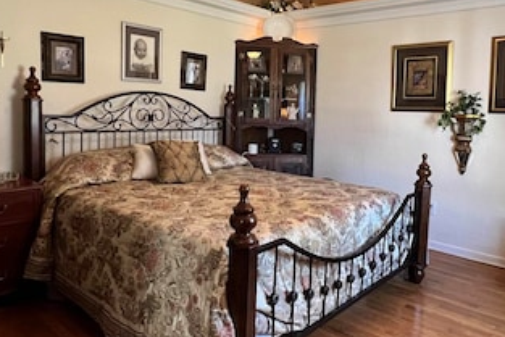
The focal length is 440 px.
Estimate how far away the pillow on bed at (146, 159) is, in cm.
350.0
